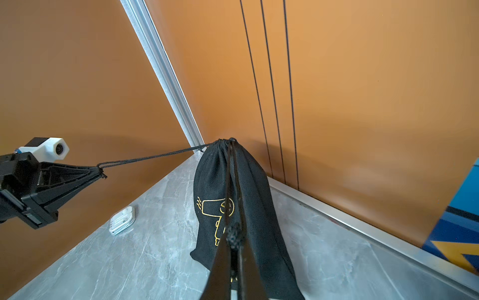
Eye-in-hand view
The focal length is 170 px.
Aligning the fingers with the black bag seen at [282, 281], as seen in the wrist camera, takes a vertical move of 16.8 centimetres down.
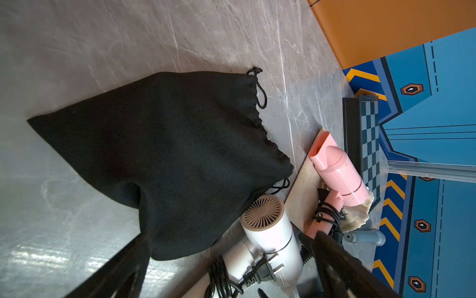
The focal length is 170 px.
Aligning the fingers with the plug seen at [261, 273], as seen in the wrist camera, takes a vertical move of 14.1 centimetres down.
